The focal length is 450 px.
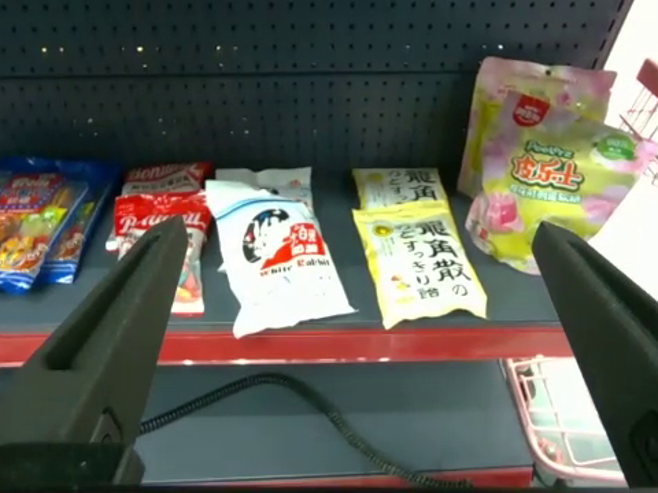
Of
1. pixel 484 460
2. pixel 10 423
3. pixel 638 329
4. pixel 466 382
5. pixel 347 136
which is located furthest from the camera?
pixel 466 382

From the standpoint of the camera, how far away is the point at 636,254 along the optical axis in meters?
0.541

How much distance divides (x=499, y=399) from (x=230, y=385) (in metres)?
0.481

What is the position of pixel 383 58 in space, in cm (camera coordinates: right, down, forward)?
(6.5, -22.5, 54.5)

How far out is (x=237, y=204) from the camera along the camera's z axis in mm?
514

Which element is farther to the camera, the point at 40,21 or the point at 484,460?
the point at 484,460

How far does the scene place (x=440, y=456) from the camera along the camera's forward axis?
73.6 cm

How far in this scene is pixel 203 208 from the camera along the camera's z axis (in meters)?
0.557

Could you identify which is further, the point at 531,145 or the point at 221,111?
the point at 221,111

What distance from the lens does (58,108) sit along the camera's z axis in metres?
0.581

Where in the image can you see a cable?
[325,407]

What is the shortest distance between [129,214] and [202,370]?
15.37 inches

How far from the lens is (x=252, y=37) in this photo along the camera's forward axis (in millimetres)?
525

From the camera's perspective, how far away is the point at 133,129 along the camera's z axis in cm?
60.4

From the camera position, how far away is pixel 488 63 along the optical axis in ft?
1.748

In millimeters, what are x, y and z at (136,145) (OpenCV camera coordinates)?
(-263, -138, 623)

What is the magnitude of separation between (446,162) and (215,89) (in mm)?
330

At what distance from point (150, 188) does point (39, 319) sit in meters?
0.216
